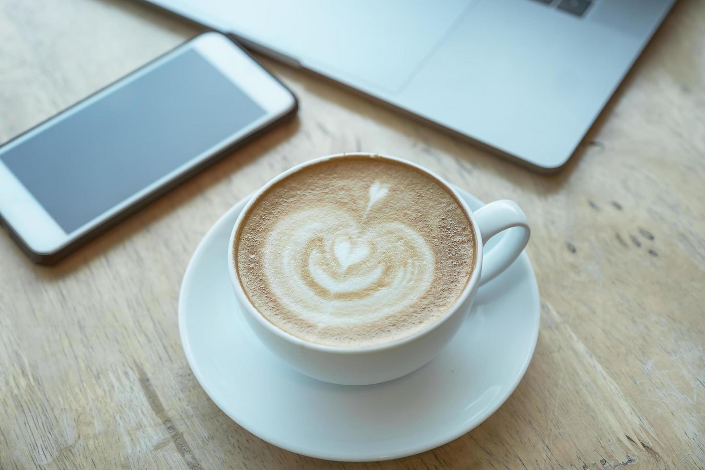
### how wide the coffee cup handle is?
about 2.0 centimeters

### Can you estimate how wide the white coffee cup actually is?
about 10.8 centimeters

### the depth at the cup rim?
about 34.5 centimeters

### How much is the width of the white ceramic saucer?
about 13.6 centimeters

### Width across the cup rim, please.
about 9.7 centimeters

### Does the coffee fit in 17 centimeters of space side to side?
yep

